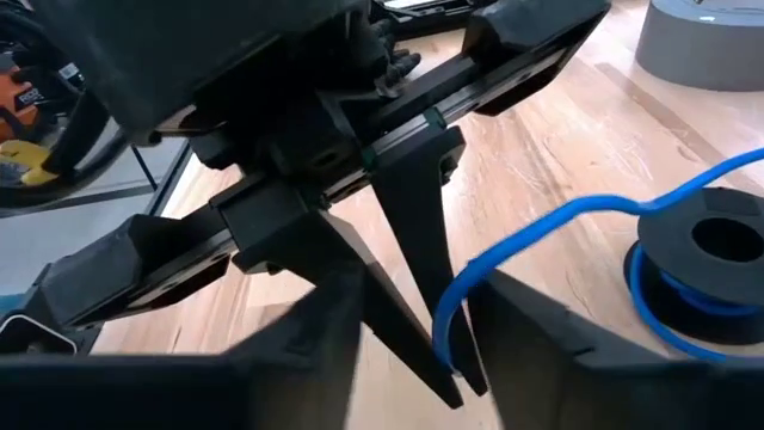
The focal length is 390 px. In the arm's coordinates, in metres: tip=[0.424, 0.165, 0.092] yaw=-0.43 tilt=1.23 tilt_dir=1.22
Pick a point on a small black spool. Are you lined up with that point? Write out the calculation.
Small black spool: pixel (701, 239)
Where the gripper would land if it went straight down: (422, 297)
Gap right in the image ≈ 0.130 m
Gap up in the image ≈ 0.061 m
Image right, in the arm's axes = (cos(yaw), sin(yaw)) = (cos(-0.43), sin(-0.43)) = (0.909, -0.417)
Image up, in the arm's axes = (-sin(yaw), cos(yaw)) = (0.417, 0.909)
Move = gap right * image right + gap up * image up = 0.130 * (0.909, -0.417) + 0.061 * (0.417, 0.909) = (0.144, 0.001) m
Target = tip + move = (0.424, 0.165) + (0.144, 0.001) = (0.568, 0.166) m
Length of the move = sqrt(0.144^2 + 0.001^2) = 0.144 m
Lined up (within 0.02 m)? 0.144 >= 0.02, so no
